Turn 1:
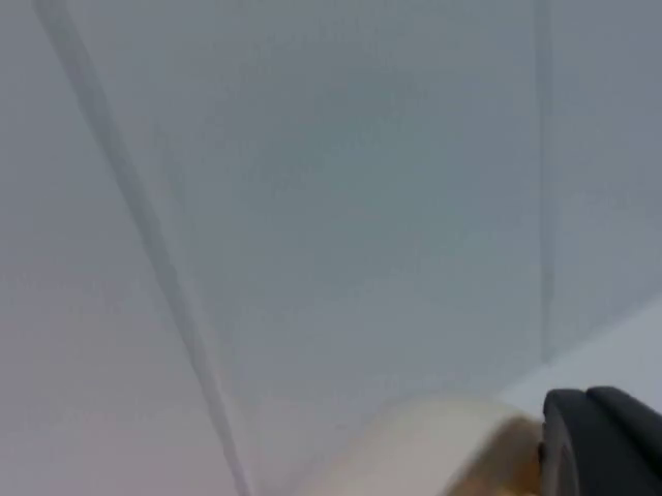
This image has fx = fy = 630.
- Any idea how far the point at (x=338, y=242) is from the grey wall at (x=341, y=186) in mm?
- 52 millimetres
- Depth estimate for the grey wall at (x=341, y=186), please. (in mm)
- 520 millimetres
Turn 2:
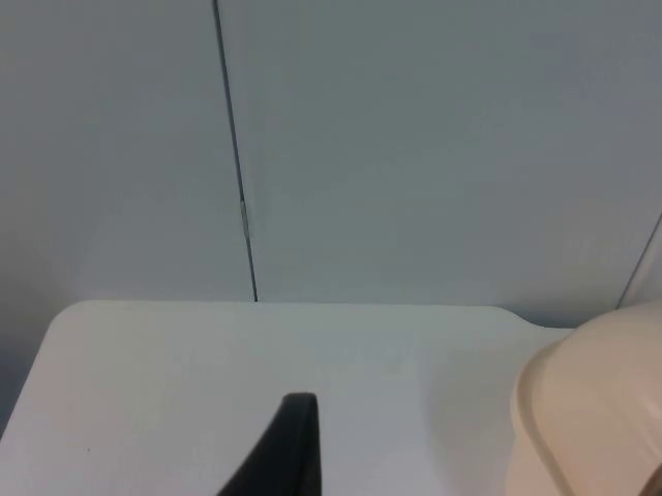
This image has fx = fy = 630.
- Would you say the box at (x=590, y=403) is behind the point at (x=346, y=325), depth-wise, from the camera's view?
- no
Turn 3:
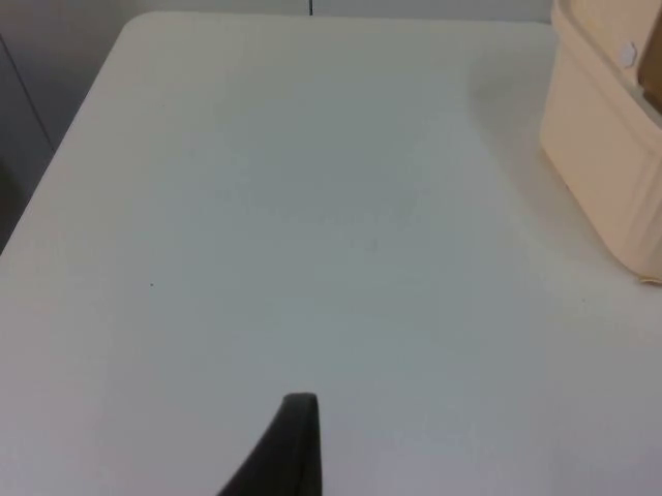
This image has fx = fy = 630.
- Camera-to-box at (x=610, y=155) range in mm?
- 473 millimetres
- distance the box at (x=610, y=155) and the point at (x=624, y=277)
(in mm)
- 95 millimetres
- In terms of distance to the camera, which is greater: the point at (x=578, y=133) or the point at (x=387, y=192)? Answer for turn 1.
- the point at (x=578, y=133)
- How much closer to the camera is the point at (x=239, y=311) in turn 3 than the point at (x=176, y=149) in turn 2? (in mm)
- 87 millimetres
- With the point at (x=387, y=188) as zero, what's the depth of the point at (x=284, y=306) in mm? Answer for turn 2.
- 122 millimetres
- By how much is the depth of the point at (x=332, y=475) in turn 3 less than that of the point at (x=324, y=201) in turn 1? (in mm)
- 130 millimetres
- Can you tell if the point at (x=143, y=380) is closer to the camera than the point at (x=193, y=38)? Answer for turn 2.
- no
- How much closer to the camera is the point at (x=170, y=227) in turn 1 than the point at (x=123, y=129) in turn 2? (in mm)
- 89 millimetres
